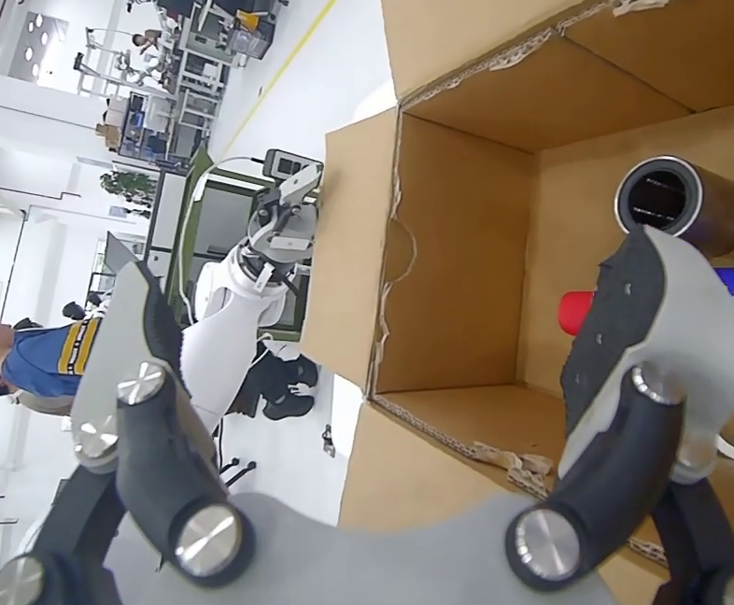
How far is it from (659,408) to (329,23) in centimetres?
348.4

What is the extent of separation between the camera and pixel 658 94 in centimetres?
26.4

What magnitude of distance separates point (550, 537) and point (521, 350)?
0.381 m

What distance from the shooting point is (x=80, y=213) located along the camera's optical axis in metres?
5.638

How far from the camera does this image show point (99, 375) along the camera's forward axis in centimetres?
9.5

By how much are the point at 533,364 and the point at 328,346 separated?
0.620 ft

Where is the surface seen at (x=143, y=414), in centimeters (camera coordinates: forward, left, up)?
(8.1, 3.8, -1.9)

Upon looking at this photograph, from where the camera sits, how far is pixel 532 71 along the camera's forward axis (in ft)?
0.838

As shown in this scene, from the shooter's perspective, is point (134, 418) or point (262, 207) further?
point (262, 207)

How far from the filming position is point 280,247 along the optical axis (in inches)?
18.44

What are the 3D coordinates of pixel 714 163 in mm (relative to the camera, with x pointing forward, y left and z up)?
(270, -235, 91)

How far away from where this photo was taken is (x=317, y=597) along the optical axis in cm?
6.0

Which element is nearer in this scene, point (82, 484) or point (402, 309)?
point (82, 484)

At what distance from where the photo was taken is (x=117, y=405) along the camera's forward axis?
0.276ft

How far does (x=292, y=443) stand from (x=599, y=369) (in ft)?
8.561

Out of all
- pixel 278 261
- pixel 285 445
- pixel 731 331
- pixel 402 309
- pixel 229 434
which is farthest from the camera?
pixel 229 434

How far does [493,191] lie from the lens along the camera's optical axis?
0.392m

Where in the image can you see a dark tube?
(684, 209)
